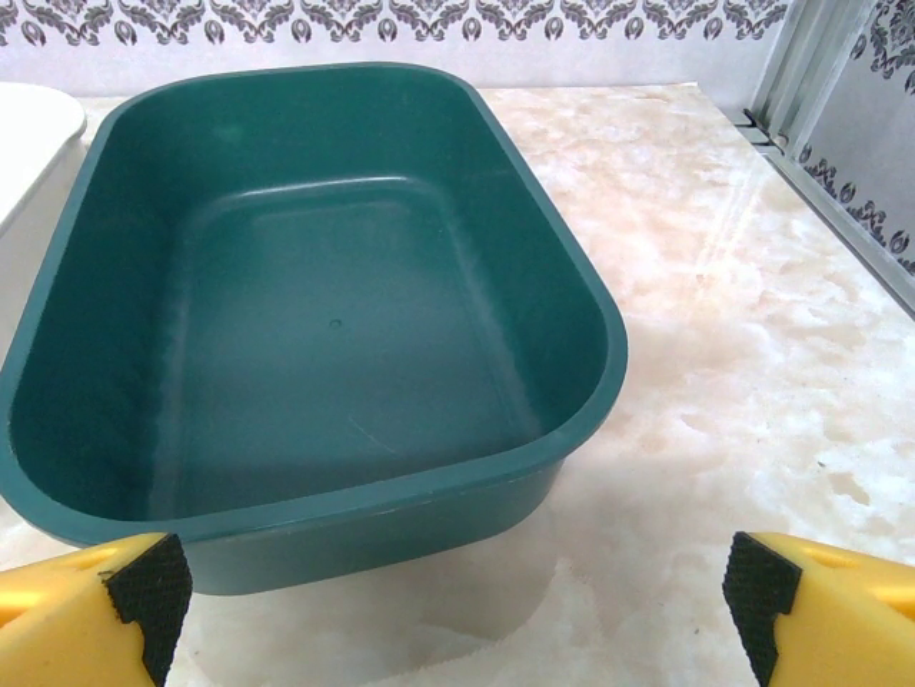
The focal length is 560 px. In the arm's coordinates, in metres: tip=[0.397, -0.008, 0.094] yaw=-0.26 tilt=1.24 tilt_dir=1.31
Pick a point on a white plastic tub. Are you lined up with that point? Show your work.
White plastic tub: pixel (43, 122)
Spot straight below the gripper: below the picture
Error right in the picture: about -0.195 m
Error up in the picture: about 0.220 m
Picture right, in the arm's axes = (cos(yaw), sin(yaw)) = (cos(-0.26), sin(-0.26)) = (0.966, -0.257)
Picture up, in the arm's axes = (-sin(yaw), cos(yaw)) = (0.257, 0.966)
Move = error right * picture right + error up * picture up = -0.195 * (0.966, -0.257) + 0.220 * (0.257, 0.966) = (-0.132, 0.263) m
Target = tip + move = (0.397, -0.008) + (-0.132, 0.263) = (0.265, 0.255) m
Length of the move = sqrt((-0.132)^2 + 0.263^2) = 0.294 m
Lined up (within 0.02 m)? 0.294 >= 0.02, so no
